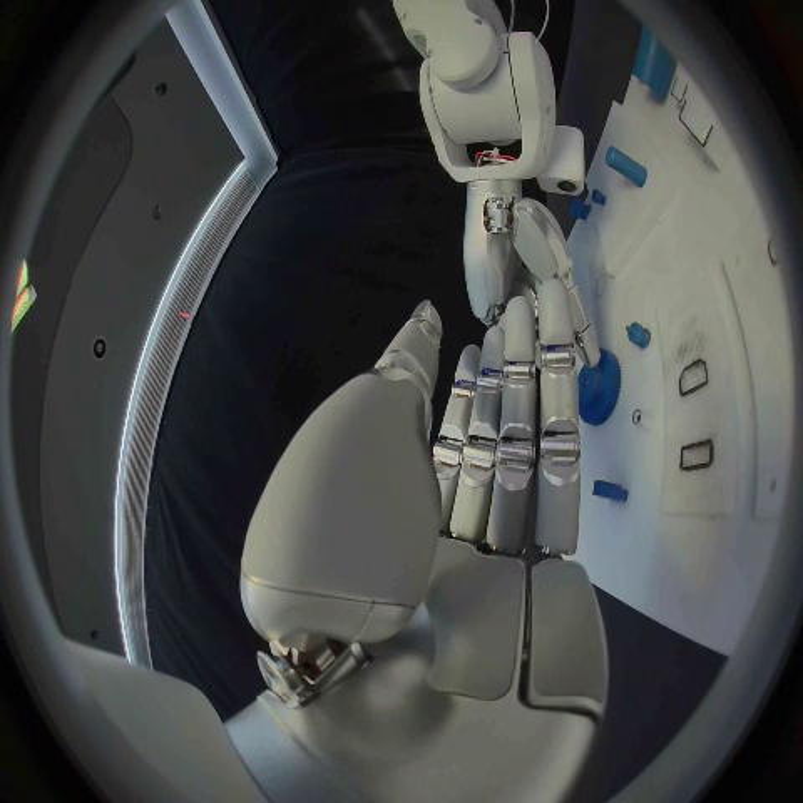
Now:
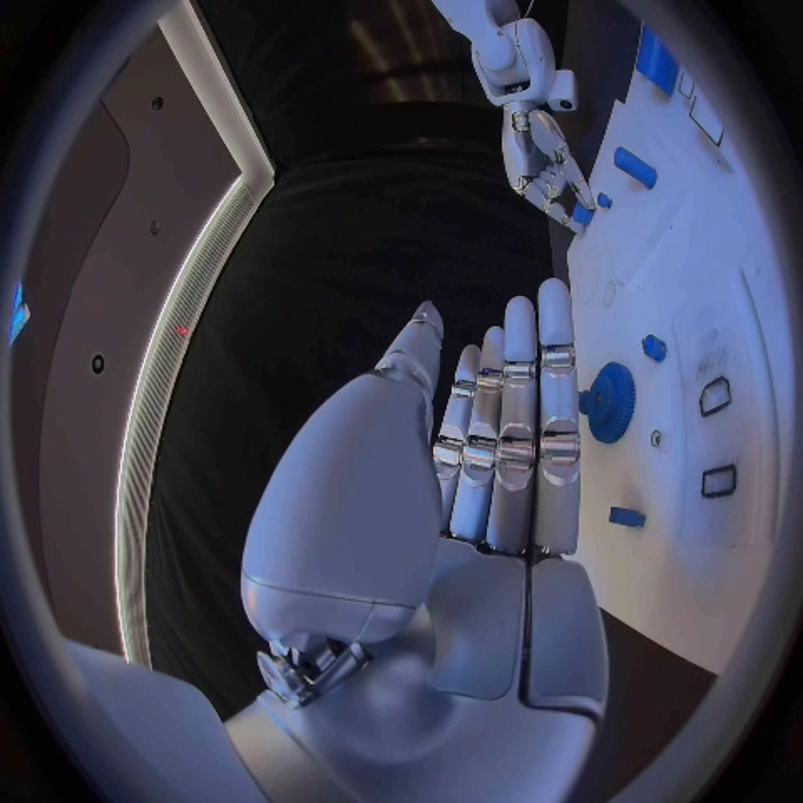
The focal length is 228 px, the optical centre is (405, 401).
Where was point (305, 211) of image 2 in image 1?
[307, 199]
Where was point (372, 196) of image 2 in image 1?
[374, 185]
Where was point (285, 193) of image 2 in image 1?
[287, 179]
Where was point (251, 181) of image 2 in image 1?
[254, 166]
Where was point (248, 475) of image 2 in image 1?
[249, 458]
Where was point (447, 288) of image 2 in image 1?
[447, 278]
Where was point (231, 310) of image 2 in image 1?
[233, 295]
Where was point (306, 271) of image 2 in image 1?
[309, 258]
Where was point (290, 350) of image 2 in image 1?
[291, 335]
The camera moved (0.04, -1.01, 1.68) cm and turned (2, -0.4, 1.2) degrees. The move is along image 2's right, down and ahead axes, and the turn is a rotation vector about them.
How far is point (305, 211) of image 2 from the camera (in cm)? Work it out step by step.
In image 1: (307, 199)
Lens distortion: too large to triangulate
Depth by eye ≈ 92.1 cm
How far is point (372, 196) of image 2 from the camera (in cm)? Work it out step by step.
In image 1: (374, 185)
Lens distortion: too large to triangulate
Depth by eye ≈ 82.6 cm
